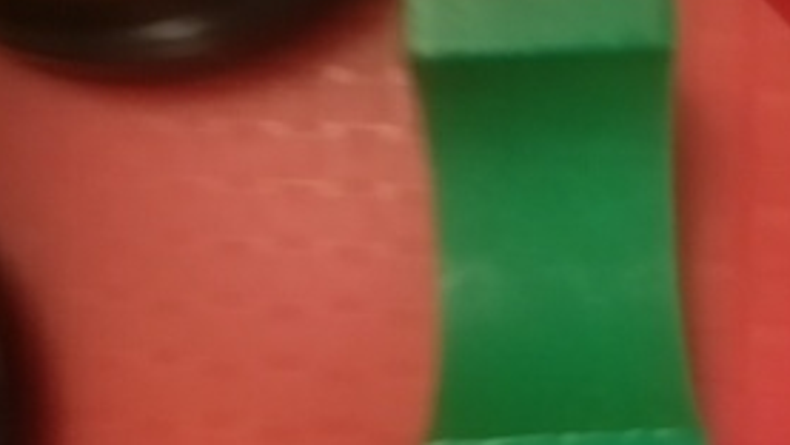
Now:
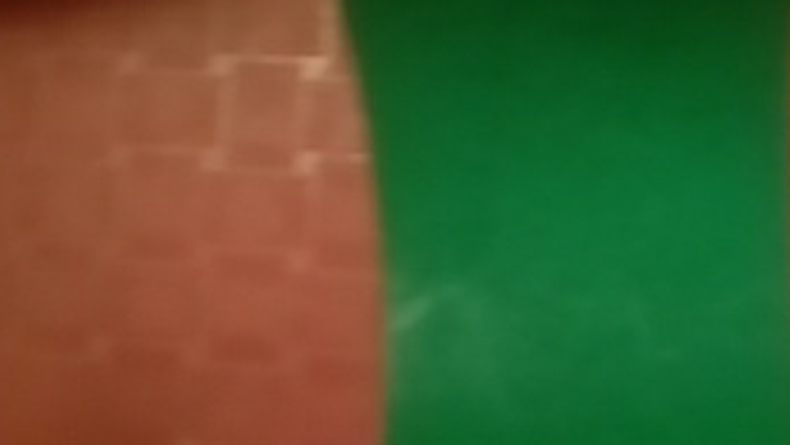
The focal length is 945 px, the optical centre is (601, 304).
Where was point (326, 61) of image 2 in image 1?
[398, 128]
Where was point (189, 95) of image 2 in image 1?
[310, 148]
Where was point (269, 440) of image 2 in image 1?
[365, 359]
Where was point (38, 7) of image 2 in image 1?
[211, 91]
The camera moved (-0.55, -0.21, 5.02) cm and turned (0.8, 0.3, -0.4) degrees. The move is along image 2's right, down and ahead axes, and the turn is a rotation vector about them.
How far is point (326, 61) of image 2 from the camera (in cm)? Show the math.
Match in image 1: (398, 128)
Lens distortion: small
Corrected for the turn = (398, 128) rotated by (-0.8, -0.3, 0.4) degrees = (395, 140)
Parallax in y = 140 - 61 = 79 px
Pixels from centre = 140 - 304 = -164 px
Depth = (focal length * move down - pixels from centre * move ahead) / parallax = (945 * (-0.21) - (-164) * 5.02) / 79 = (-198.45 - (-823.28)) / 79 = 624.83 / 79 = 7.9 cm
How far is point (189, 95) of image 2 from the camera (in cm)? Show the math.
Match in image 1: (310, 148)
Lens distortion: small
Corrected for the turn = (310, 148) rotated by (-0.8, -0.3, 0.4) degrees = (306, 159)
Parallax in x = 306 - 189 = 117 px
Pixels from centre = 306 - 601 = -295 px
Depth = (focal length * move right - pixels from centre * move ahead) / parallax = (945 * (-0.55) - (-295) * 5.02) / 117 = (-519.75 - (-1480.9)) / 117 = 961.15 / 117 = 8.2 cm
